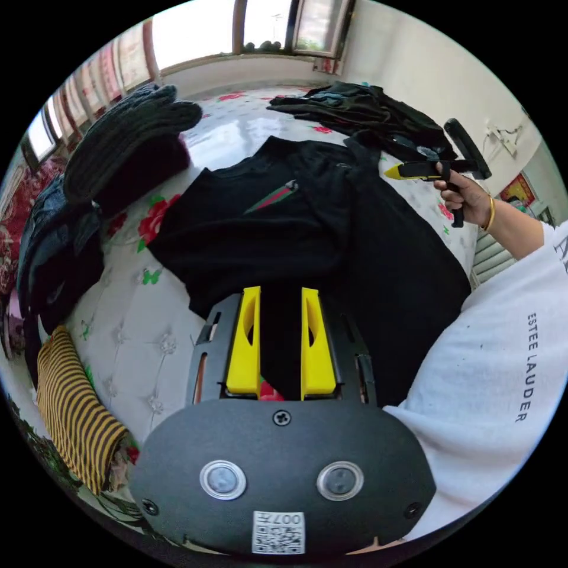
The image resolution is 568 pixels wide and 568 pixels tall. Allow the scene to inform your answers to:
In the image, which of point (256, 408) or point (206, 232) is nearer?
point (256, 408)

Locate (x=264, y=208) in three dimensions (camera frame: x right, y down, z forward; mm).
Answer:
(-52, -185, 359)

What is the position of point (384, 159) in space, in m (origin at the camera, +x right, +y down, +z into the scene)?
(0.427, -0.563, 0.519)

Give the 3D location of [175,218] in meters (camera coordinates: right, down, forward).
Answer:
(-0.272, -0.170, 0.332)

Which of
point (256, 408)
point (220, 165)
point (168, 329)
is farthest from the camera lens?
point (220, 165)

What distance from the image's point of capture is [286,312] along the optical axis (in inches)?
11.58

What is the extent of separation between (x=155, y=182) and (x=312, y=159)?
506 mm

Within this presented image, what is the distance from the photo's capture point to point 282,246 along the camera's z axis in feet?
1.031

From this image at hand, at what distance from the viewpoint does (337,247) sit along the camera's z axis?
32.2 cm

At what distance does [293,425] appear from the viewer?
0.045 meters

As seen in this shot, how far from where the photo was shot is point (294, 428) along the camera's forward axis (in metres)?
0.044

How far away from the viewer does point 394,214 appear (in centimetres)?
37.9

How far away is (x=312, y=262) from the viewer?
0.997 ft

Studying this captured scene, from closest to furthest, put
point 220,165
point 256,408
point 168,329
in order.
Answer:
point 256,408 < point 168,329 < point 220,165

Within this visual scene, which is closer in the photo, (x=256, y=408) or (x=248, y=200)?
(x=256, y=408)

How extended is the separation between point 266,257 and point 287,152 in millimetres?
401

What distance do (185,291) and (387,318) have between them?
41.4cm

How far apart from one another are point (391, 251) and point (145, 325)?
571 mm

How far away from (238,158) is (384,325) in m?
0.631

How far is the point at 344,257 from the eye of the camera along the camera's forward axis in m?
0.316

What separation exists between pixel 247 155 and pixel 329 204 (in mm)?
344

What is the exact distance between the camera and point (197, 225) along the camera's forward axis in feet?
0.992
